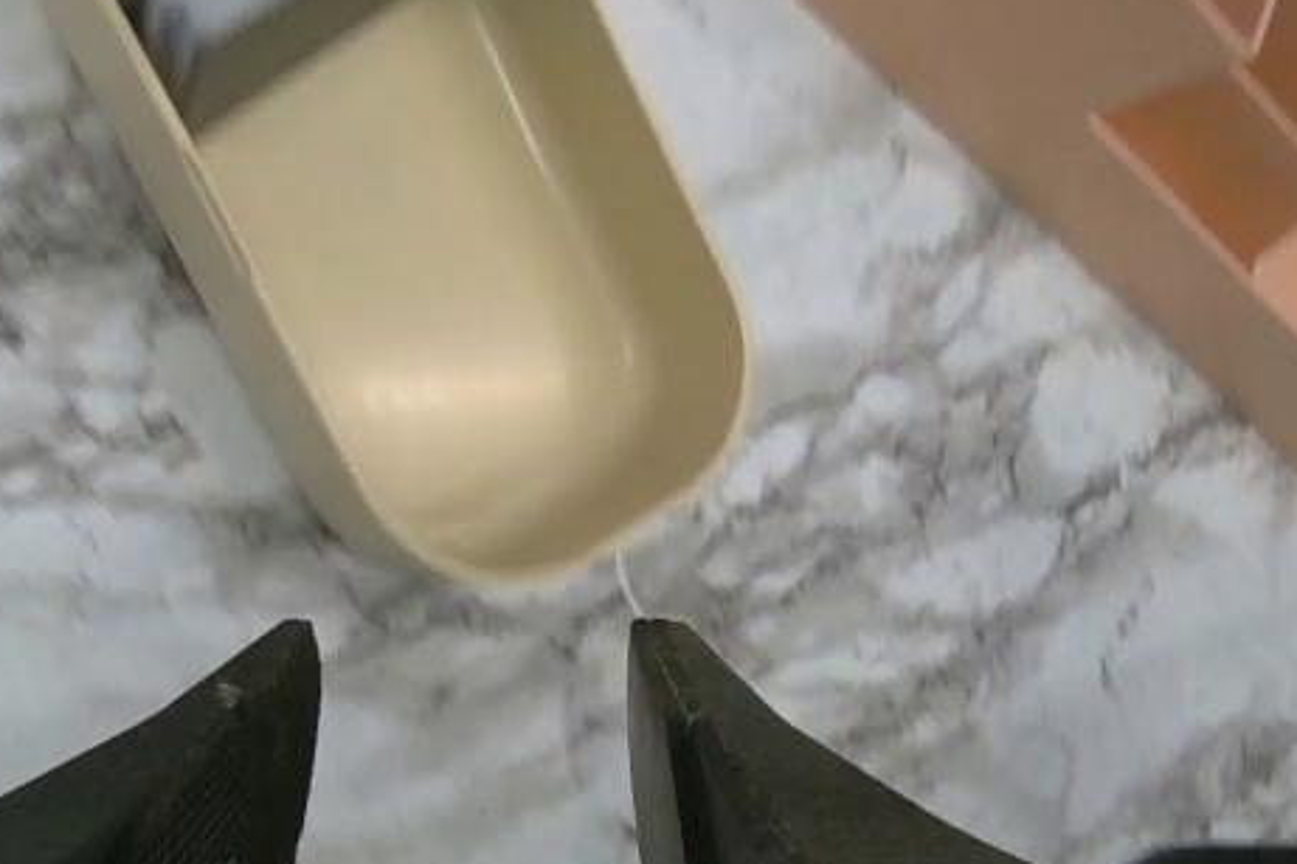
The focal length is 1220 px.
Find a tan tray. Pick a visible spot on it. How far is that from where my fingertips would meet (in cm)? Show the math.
Where the fingertips would meet: at (472, 646), depth ≈ 14.9 cm
Tan tray: at (426, 212), depth ≈ 28.7 cm
Ahead = object depth - fingertip depth = 28.7 - 14.9 = 13.8 cm
Right of the fingertips ≈ -1.8 cm
Down from the fingertips ≈ -8.5 cm
Straight-line distance = √(ahead² + right² + down²) = √(13.8² + (-1.8)² + (-8.5)²) = 16.3 cm
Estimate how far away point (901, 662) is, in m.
0.35
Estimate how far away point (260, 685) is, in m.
0.12
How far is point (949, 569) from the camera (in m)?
0.36
